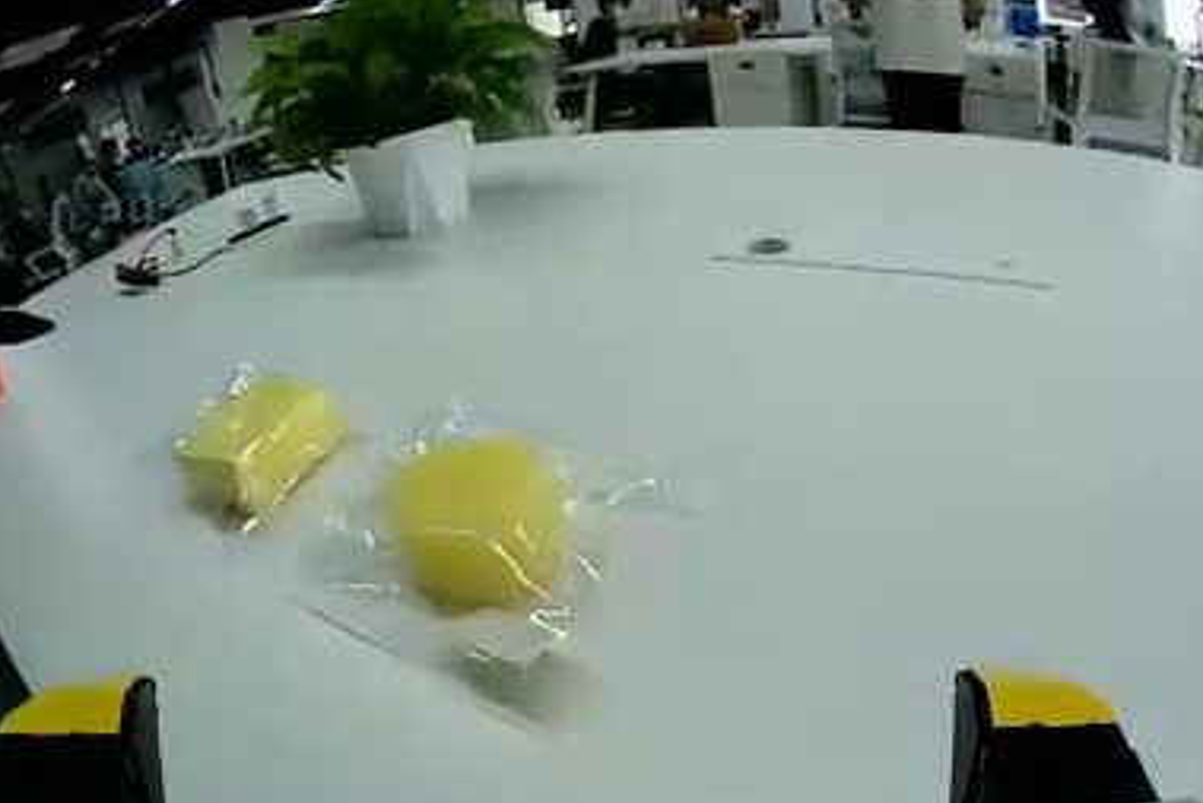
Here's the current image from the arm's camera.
In terms of the image's left and right, which way does the rectangular yellow block located at column 258, row 436 go to reach the round yellow block located at column 480, row 522?
Answer:
right
Fingers open to 0.033 m. Is the round yellow block located at column 480, row 522 too wide for them? Answer yes or no.
Answer:
yes
